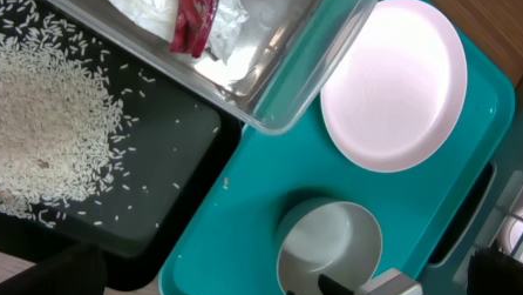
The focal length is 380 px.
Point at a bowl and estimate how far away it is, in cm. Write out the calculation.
Location: (330, 245)
Edges: (277, 253), (380, 253)
Size in the image = 380 - 277 = 103 px
True size ≈ 11.8 cm
Depth = focal length × true size / size in the image = 380 × 11.8 / 103 = 43.5 cm
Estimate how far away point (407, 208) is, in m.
0.475
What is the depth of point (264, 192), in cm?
40.2
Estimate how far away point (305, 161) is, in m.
0.411
